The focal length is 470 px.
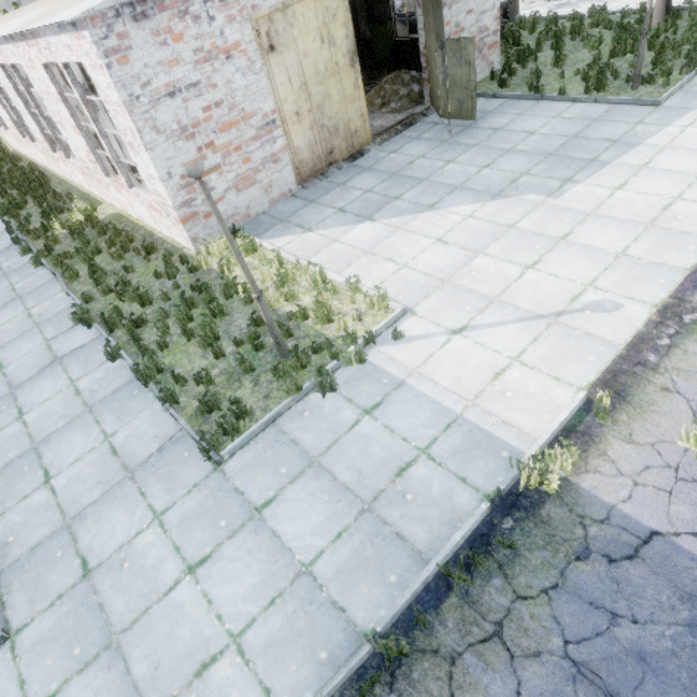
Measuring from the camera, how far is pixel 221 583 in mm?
5355

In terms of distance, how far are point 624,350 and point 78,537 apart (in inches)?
307

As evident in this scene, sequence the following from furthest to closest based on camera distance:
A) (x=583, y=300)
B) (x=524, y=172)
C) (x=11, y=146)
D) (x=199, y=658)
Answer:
(x=11, y=146)
(x=524, y=172)
(x=583, y=300)
(x=199, y=658)

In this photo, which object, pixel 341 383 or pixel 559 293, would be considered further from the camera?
pixel 559 293

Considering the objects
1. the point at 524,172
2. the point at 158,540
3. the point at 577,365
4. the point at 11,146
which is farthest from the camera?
the point at 11,146

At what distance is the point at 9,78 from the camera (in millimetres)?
15958

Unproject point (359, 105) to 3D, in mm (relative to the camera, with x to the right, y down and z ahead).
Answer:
(273, -6767, 13045)

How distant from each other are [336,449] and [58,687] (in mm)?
3977

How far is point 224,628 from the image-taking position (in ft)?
16.4

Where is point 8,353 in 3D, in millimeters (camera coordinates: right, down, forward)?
(-7480, 116, 9878)

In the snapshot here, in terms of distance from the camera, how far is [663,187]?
9.23 m

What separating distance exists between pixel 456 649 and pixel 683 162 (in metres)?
10.0

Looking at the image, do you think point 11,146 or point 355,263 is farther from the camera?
point 11,146

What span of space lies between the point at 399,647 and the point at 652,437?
3.70 meters

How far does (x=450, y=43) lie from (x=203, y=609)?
13647 millimetres

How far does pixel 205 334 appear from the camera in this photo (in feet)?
27.2

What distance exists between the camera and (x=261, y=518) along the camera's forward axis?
5852mm

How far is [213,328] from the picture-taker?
8491mm

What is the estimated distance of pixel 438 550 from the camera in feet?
17.0

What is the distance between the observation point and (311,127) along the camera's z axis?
1226cm

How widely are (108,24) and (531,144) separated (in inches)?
377

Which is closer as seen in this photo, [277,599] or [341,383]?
[277,599]

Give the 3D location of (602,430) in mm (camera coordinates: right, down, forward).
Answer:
(3013, 975, 5839)
